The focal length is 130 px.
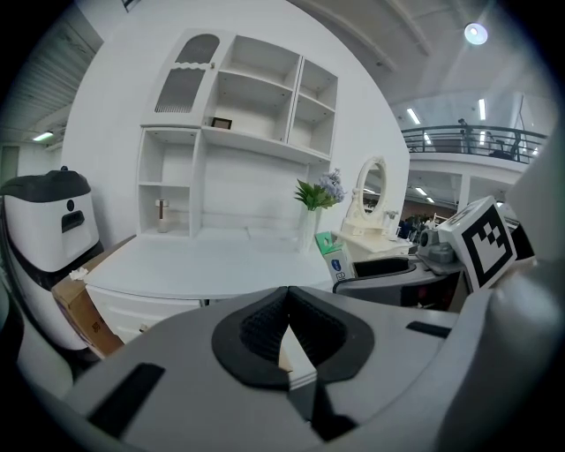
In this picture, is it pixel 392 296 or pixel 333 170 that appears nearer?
pixel 392 296

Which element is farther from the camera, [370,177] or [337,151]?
[370,177]

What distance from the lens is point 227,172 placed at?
0.760 metres

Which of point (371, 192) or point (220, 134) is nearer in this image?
point (220, 134)

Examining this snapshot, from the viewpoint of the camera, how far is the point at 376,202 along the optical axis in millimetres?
1452

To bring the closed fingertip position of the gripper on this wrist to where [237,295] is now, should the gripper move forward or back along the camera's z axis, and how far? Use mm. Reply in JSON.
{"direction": "forward", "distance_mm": 213}

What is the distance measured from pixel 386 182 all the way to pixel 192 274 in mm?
1945

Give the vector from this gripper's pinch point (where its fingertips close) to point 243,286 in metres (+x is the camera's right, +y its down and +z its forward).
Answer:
(-0.126, 0.128, 0.245)

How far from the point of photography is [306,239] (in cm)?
61.7

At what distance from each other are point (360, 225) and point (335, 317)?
4.372 feet

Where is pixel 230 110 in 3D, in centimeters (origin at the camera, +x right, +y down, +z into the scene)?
(-33.0, -70.6, 64.7)

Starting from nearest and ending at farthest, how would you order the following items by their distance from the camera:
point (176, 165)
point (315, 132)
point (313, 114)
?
point (176, 165) → point (313, 114) → point (315, 132)

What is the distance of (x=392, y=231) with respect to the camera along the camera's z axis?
5.936 ft

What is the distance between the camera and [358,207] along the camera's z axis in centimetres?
125.8

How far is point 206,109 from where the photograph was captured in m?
0.434

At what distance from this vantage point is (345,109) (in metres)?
0.912

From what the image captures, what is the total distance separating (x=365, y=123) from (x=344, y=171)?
620mm

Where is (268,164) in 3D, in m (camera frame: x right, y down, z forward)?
(-0.102, -0.399, 0.845)

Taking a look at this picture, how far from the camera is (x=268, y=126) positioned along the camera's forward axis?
2.510 ft

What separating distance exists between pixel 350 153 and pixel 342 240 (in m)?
0.806

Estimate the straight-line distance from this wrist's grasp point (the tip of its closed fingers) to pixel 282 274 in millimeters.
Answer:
363

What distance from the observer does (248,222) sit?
897 mm

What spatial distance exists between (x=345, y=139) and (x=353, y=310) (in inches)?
52.60

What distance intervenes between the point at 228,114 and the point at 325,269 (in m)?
1.021

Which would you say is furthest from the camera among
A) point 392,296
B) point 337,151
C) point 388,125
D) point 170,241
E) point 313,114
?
point 388,125

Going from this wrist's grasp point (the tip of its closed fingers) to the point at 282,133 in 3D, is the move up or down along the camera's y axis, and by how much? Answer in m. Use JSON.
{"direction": "up", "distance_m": 0.539}

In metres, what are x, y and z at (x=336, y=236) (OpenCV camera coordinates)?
(0.494, 0.114, 1.192)
